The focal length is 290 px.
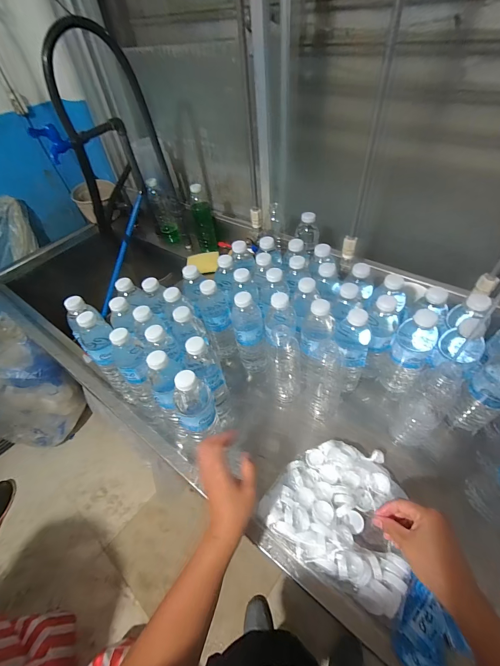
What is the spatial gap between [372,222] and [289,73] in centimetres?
37.9

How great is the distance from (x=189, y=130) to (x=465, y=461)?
3.766 feet

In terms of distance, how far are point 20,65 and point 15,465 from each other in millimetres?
1581

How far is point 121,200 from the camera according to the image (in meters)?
1.136

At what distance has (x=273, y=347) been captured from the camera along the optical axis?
1.938ft

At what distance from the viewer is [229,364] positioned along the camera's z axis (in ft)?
2.243

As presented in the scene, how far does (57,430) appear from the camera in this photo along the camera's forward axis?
4.571ft

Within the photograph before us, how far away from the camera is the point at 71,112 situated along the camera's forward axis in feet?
3.419

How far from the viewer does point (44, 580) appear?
1.150 m

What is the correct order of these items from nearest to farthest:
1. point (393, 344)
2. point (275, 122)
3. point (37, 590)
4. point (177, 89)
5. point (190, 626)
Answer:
point (190, 626) → point (393, 344) → point (275, 122) → point (177, 89) → point (37, 590)

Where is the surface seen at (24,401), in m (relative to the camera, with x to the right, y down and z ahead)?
(-0.982, 0.297, 1.280)

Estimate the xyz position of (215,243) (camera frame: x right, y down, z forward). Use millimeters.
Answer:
(-116, -297, 981)

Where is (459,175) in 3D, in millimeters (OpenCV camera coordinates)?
(531, -400, 744)

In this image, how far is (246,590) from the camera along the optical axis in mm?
1038

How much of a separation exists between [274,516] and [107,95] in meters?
1.413

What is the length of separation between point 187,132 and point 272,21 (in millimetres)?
452

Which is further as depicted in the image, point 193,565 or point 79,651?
point 79,651

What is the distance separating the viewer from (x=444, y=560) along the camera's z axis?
331mm

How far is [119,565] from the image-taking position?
114.3cm

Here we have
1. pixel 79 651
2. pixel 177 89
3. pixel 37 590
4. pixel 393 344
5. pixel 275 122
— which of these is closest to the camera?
pixel 393 344

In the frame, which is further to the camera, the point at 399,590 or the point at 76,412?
the point at 76,412

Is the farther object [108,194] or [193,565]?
[108,194]

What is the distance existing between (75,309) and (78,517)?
3.768 feet
